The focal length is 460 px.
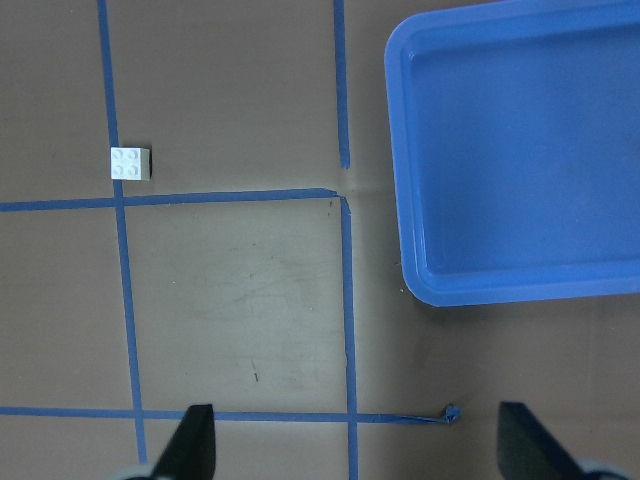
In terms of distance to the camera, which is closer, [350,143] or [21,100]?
[350,143]

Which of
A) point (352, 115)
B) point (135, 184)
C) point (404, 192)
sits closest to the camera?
point (404, 192)

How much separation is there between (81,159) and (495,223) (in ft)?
1.418

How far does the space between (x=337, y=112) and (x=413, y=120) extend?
74 millimetres

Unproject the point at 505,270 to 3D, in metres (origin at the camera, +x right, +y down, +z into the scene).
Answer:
(0.180, 0.028, 0.456)

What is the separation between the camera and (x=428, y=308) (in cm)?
47.0

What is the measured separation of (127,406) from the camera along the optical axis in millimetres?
523

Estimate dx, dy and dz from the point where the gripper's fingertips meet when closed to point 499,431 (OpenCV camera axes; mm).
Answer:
(42, 1, -17)

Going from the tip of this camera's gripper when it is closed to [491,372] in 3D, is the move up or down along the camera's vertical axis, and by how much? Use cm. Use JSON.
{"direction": "down", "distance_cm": 7.5}

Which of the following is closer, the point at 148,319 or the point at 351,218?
the point at 351,218

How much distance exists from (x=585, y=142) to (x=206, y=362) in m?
0.440

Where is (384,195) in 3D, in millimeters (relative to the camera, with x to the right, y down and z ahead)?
(62, -46, 461)

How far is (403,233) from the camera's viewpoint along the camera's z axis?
43.2 cm

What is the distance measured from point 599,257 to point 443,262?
146 mm

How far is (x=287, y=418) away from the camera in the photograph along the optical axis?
503mm

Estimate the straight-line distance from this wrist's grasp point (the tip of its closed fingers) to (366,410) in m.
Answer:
0.354

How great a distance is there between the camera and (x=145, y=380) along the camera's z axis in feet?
1.694

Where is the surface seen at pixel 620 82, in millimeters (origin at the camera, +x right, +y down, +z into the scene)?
(273, -146, 422)

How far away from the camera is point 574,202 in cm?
44.0

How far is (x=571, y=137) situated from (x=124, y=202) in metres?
0.451

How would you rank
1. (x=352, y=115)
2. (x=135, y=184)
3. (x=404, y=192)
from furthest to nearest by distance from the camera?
(x=135, y=184) → (x=352, y=115) → (x=404, y=192)

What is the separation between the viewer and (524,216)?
17.62 inches

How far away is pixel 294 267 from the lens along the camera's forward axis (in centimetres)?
48.1

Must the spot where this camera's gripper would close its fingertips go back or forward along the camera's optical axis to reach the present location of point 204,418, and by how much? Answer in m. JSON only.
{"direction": "back", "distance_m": 0.026}

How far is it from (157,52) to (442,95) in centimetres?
28.7

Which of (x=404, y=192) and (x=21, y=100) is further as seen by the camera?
(x=21, y=100)

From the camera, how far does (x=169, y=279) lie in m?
0.498
